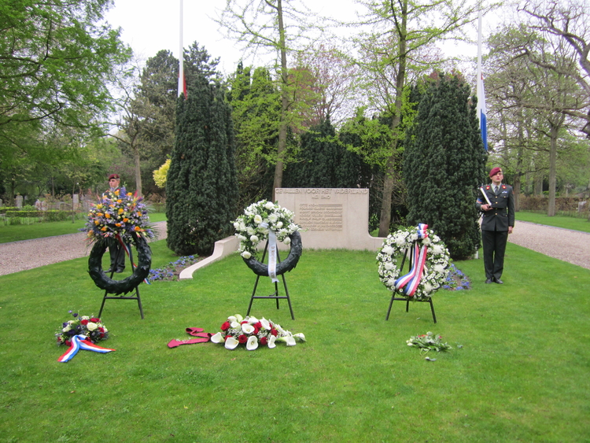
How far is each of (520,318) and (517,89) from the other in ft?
79.6

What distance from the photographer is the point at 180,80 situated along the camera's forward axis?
1234 centimetres

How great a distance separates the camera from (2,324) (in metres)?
5.50

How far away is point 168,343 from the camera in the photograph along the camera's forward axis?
471 cm

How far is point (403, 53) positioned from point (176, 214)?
7.89 meters

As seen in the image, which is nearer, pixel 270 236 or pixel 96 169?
pixel 270 236

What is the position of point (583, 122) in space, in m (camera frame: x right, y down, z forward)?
(18.24, -6.27, 26.22)

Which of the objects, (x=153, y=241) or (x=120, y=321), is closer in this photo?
(x=120, y=321)

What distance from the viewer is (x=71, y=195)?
120 feet

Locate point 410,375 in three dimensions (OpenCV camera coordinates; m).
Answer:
(1.09, 1.45, 3.91)

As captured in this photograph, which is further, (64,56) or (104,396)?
(64,56)

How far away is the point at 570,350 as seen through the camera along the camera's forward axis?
4.52m

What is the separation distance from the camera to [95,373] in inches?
157

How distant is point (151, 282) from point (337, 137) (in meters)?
8.81

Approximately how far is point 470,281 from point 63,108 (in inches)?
560

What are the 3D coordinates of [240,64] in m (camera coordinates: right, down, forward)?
(-2.09, -5.99, 15.85)

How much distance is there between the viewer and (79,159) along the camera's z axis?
1630 centimetres

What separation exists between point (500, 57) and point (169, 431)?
28529 millimetres

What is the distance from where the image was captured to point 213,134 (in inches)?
430

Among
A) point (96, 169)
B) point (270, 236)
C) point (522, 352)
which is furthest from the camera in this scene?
point (96, 169)

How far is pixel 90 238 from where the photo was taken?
5949 mm

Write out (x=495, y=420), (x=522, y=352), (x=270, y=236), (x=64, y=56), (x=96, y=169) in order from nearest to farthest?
1. (x=495, y=420)
2. (x=522, y=352)
3. (x=270, y=236)
4. (x=64, y=56)
5. (x=96, y=169)

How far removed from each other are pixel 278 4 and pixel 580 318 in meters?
13.5
